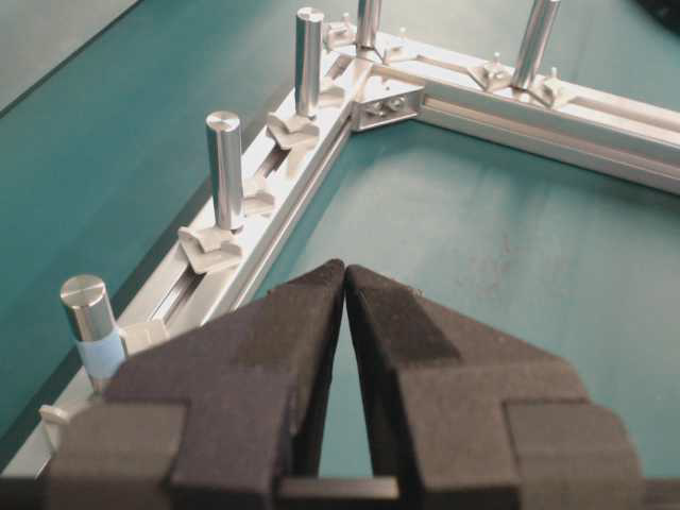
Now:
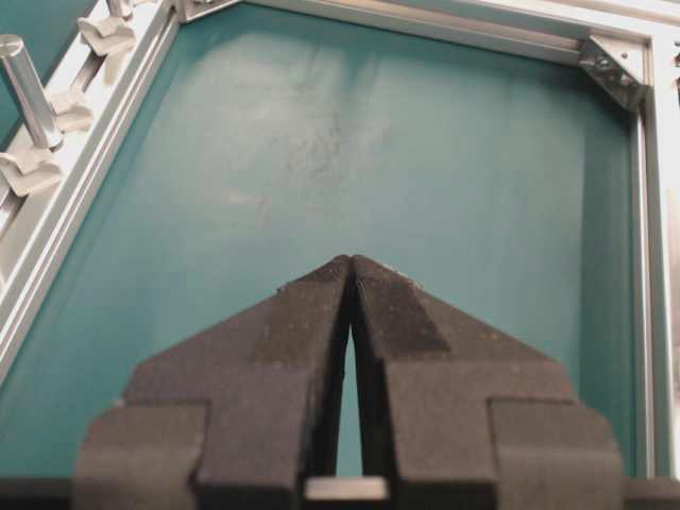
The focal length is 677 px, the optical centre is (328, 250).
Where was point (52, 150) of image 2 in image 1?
[233, 232]
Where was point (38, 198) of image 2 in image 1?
[216, 277]
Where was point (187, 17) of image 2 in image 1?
[360, 126]
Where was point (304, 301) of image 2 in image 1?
on the gripper
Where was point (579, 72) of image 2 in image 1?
out of view
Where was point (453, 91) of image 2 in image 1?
[626, 227]
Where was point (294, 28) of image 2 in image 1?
[462, 148]
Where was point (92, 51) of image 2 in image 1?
[277, 144]
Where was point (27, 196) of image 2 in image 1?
[205, 273]
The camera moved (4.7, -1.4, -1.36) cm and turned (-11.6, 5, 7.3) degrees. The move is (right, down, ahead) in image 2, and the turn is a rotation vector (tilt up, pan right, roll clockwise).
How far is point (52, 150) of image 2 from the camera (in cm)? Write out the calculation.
In image 1: (233, 232)
Lens distortion: small
Corrected for the turn = (233, 232) rotated by (11.6, -5, -7.3) degrees = (158, 108)
Shift in x = 158 - 52 = 106 px
Pixels from centre = 158 - 328 = -170 px
Depth = (focal length * move right - pixels from centre * move ahead) / shift = (677 * 4.7 - (-170) * (-1.36)) / 106 = (3181.9 - 231.2) / 106 = 2950.7 / 106 = 27.8 cm
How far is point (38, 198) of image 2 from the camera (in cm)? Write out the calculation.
In image 1: (216, 277)
Lens distortion: small
Corrected for the turn = (216, 277) rotated by (11.6, -5, -7.3) degrees = (148, 157)
Shift in x = 148 - 38 = 110 px
Pixels from centre = 148 - 328 = -180 px
Depth = (focal length * move right - pixels from centre * move ahead) / shift = (677 * 4.7 - (-180) * (-1.36)) / 110 = (3181.9 - 244.8) / 110 = 2937.1 / 110 = 26.7 cm
